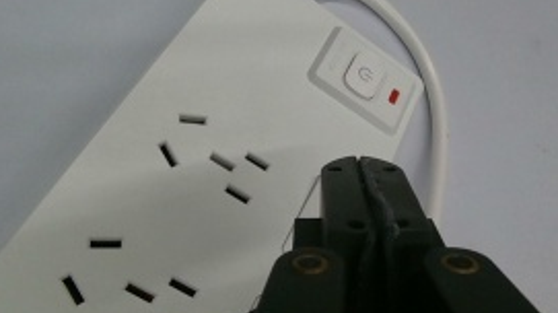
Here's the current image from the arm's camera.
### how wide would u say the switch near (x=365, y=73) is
The switch near (x=365, y=73): about 0.5 in.

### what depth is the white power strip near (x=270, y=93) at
It's roughly 5.9 in from the lens.

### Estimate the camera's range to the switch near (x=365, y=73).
The camera is 6.6 in from the switch near (x=365, y=73).

